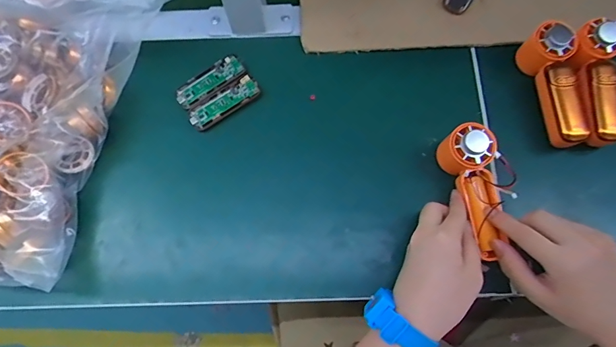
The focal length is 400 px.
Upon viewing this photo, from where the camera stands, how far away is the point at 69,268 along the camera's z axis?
404 mm

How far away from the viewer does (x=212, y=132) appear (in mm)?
440

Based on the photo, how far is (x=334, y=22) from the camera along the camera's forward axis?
47.5 cm

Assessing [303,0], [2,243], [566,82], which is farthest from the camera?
[303,0]

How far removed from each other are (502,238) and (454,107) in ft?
0.501

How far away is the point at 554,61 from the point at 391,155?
19.3cm

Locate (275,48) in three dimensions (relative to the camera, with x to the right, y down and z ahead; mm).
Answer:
(-38, -145, 471)

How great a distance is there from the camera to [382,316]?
0.330 meters

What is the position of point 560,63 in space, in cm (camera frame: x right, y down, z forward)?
(26.3, -11.5, 42.1)

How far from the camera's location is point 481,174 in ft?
1.293

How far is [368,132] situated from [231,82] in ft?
0.531

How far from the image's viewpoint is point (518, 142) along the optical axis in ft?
1.416

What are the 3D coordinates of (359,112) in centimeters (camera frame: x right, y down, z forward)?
(5.8, -6.8, 45.2)

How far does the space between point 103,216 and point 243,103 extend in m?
0.189

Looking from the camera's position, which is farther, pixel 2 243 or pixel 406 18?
pixel 406 18

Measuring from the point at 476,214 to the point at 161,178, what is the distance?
326 millimetres

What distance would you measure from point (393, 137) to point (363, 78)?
76 millimetres

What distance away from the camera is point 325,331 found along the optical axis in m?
0.510

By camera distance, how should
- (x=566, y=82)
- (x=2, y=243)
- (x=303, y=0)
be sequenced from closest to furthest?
(x=2, y=243)
(x=566, y=82)
(x=303, y=0)

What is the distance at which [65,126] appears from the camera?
0.401 meters

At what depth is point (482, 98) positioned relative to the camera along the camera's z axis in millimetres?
449

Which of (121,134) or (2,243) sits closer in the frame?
(2,243)

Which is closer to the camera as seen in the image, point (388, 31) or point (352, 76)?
point (352, 76)
